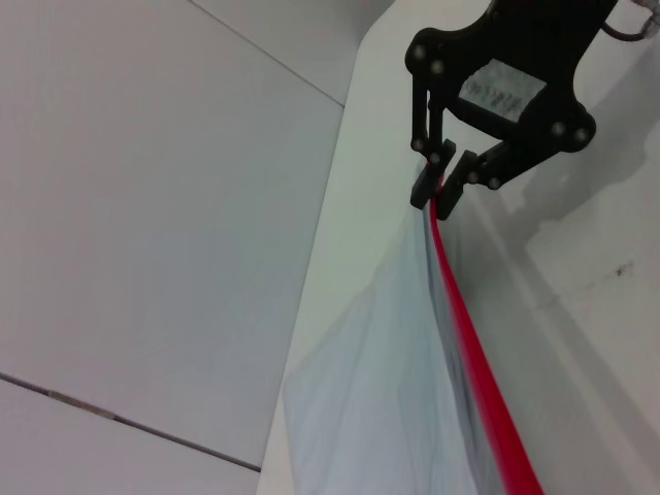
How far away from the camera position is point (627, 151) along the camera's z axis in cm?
27.8

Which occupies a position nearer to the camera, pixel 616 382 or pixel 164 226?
pixel 616 382

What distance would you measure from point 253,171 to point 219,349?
14.3 cm

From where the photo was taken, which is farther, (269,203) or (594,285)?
(269,203)

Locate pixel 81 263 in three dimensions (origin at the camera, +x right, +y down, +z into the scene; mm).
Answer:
(-146, 8, 384)

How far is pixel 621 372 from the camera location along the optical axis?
0.23 metres

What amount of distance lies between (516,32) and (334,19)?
1.369 feet

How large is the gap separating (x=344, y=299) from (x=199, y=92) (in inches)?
7.64

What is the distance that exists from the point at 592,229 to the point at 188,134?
0.29 metres

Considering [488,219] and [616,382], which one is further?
[488,219]

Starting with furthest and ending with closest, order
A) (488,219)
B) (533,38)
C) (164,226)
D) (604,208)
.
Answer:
(164,226)
(488,219)
(604,208)
(533,38)

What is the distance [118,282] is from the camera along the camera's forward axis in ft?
1.29

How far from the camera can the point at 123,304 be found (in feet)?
1.29

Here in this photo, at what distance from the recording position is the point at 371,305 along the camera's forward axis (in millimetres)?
394

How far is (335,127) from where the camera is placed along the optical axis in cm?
56.3

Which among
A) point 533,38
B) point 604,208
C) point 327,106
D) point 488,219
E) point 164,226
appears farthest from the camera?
point 327,106

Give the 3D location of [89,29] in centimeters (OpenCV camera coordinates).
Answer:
(-16.1, -15.2, 43.6)

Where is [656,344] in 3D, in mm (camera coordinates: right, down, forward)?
(116, 33, 220)

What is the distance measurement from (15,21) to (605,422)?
15.92 inches

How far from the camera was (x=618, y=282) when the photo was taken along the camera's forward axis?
247 mm

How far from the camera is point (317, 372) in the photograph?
416mm

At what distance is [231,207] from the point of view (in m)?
0.46

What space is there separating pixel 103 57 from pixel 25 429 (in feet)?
0.82
